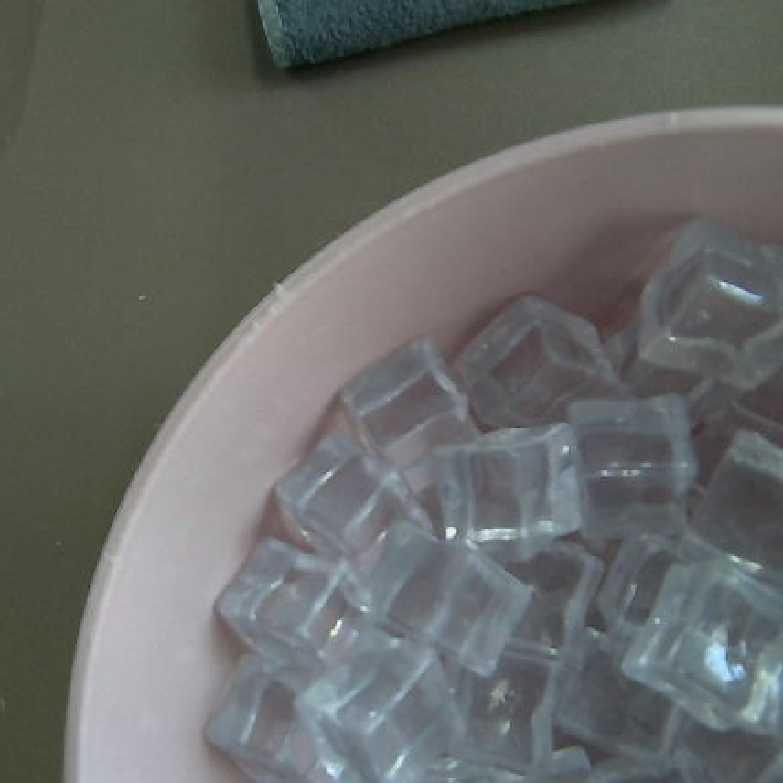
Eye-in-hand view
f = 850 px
The ice seen at (633, 456): how wide? Tell me briefly.
=> My estimate is 2 centimetres.
